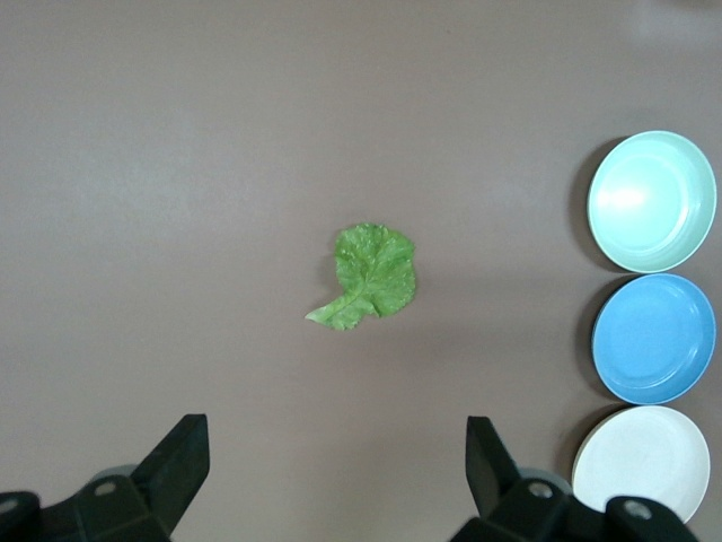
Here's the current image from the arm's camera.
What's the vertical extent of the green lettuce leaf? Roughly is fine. I'd say 19mm.
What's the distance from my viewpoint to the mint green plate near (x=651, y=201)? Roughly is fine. Somewhere near 628mm.
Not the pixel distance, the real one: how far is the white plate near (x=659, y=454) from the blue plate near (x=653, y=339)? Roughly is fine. It's about 187mm.
